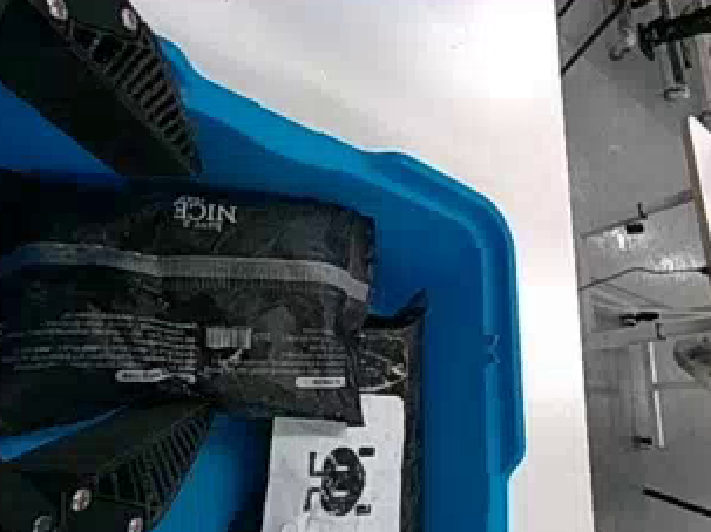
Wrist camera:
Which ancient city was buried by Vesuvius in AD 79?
Pompeii
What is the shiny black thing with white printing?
A plastic package
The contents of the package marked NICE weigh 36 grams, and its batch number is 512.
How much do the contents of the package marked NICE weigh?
The contents weigh 36 grams.
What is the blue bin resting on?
The blue bin is on a white table.
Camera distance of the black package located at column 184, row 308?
about 177 millimeters
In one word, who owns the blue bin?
Unknown
